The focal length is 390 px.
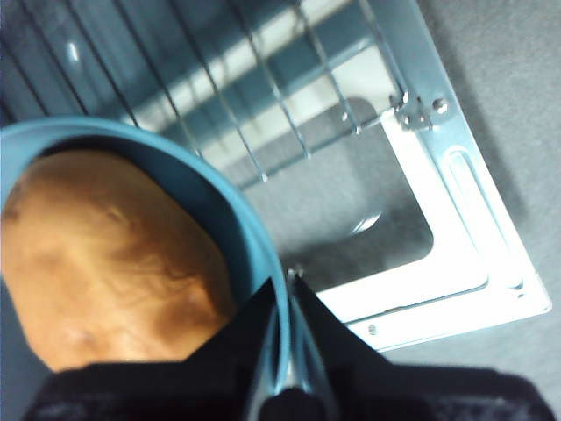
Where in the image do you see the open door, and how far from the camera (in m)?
(455, 228), 0.191 m

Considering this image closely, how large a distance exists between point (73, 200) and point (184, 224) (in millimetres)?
34

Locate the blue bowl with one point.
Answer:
(237, 220)

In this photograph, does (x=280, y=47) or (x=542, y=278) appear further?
(x=542, y=278)

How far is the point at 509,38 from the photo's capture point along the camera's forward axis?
0.643ft

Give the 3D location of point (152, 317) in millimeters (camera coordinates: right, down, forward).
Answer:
(-41, 32, 119)

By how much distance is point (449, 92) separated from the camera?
17.5 cm

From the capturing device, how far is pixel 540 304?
184 mm

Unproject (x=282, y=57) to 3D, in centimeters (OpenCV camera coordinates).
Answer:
(-0.2, -7.7, 20.1)

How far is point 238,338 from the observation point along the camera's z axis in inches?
3.47

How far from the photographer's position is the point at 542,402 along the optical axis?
55 mm

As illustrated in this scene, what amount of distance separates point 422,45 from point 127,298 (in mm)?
156

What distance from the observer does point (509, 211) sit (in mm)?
221

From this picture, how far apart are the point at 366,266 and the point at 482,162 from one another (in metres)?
0.107

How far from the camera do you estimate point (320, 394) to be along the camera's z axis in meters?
0.078

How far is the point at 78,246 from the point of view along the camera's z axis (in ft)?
0.390

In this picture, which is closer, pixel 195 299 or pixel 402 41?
pixel 195 299

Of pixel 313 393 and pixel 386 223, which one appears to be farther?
pixel 386 223

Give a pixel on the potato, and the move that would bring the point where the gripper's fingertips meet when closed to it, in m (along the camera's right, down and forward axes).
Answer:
(106, 254), offset (-0.054, -0.012, -0.014)

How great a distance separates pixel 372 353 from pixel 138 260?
0.247ft
